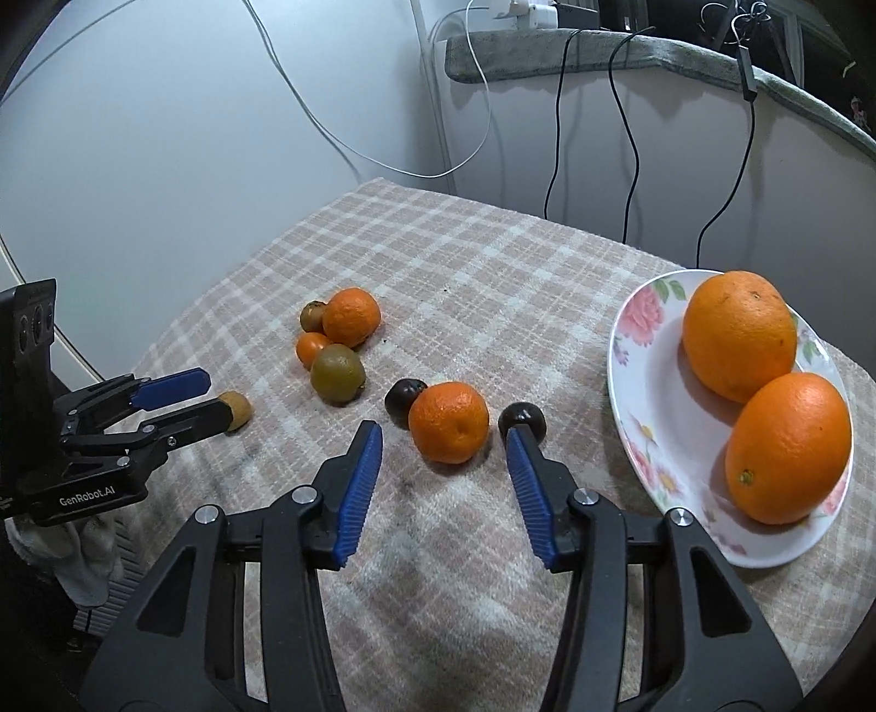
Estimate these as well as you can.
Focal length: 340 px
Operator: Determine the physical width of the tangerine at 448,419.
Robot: about 0.036 m
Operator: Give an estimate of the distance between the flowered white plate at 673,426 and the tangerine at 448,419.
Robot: about 0.115 m
